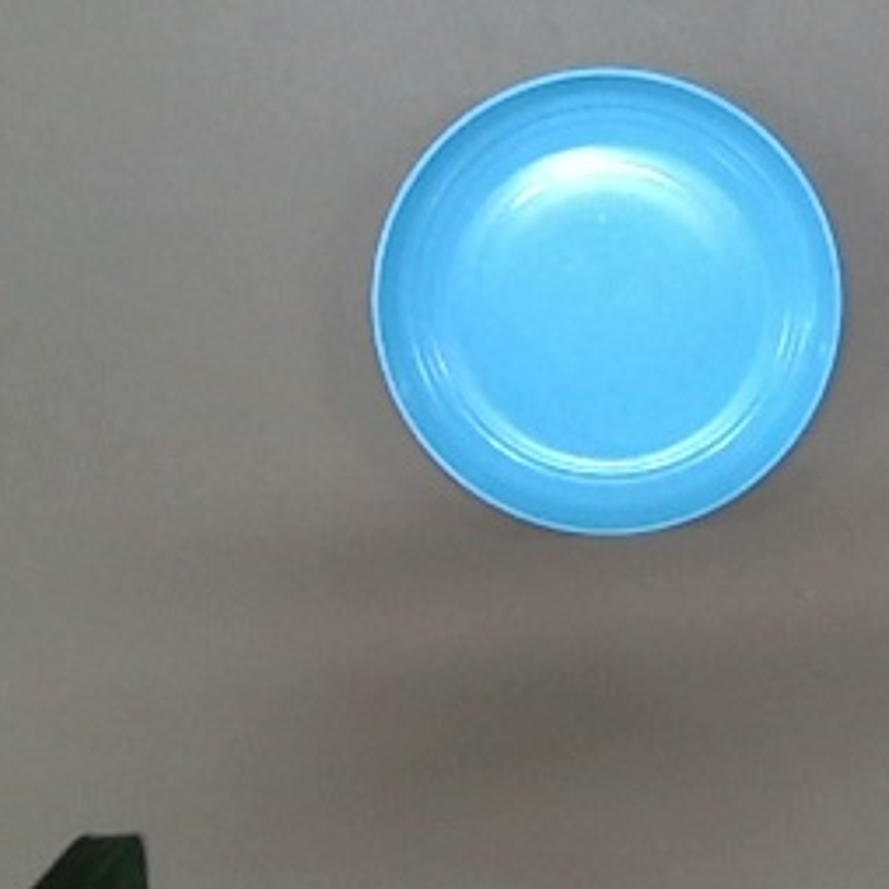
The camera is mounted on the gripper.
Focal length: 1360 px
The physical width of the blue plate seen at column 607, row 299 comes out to 19.7 centimetres.
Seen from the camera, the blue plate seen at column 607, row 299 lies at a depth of 59.1 centimetres.
